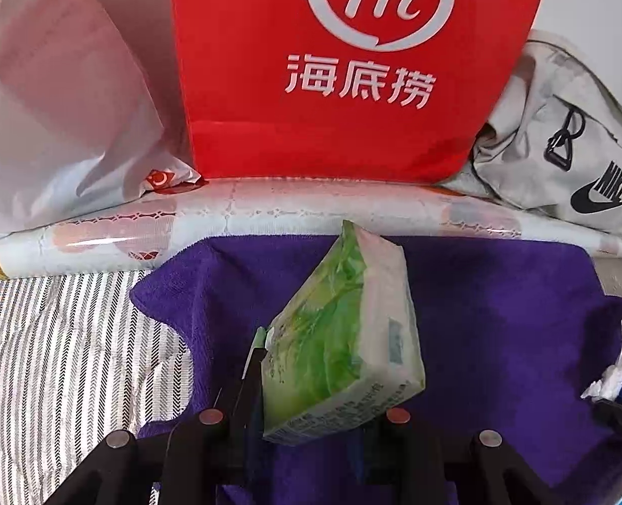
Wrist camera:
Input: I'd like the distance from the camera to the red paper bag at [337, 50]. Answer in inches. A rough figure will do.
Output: Roughly 6 inches.
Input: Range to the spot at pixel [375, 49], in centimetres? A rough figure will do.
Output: Roughly 15 centimetres.
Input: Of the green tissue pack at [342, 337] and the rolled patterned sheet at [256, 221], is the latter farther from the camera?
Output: Yes.
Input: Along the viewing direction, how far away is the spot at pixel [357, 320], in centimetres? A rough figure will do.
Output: Roughly 6 centimetres.
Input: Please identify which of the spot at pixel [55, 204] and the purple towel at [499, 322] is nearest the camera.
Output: The spot at pixel [55, 204].
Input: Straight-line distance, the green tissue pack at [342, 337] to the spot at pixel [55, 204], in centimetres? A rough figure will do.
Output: Roughly 18 centimetres.
